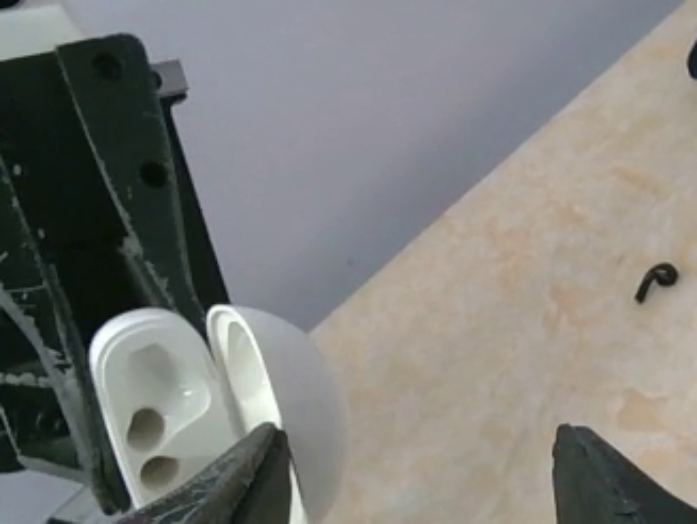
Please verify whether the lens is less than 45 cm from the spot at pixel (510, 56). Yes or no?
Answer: no
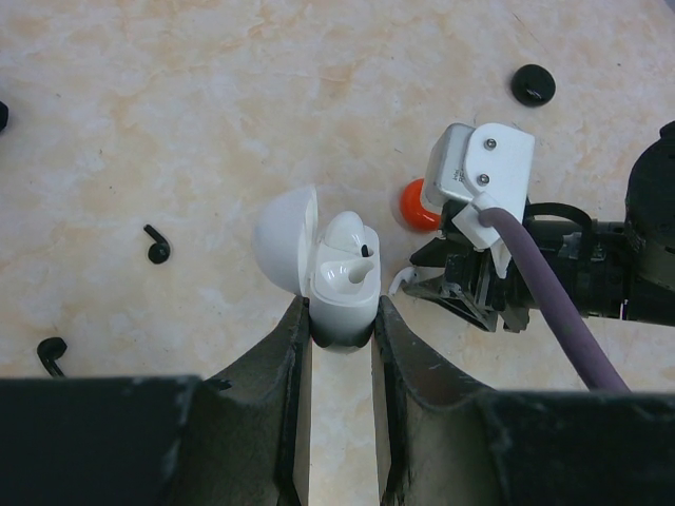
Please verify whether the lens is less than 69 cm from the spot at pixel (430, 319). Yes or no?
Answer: yes
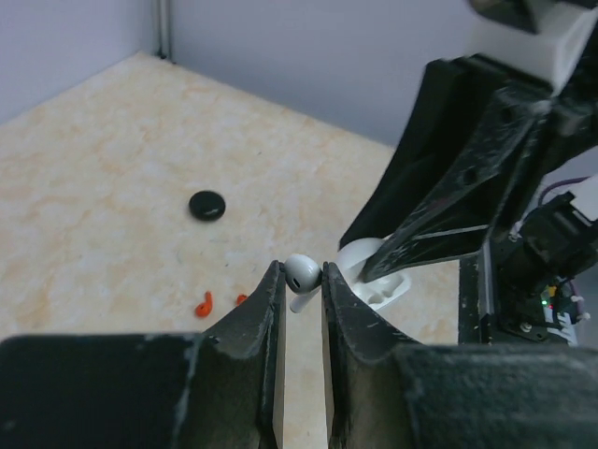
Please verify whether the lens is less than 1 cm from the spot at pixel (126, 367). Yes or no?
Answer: no
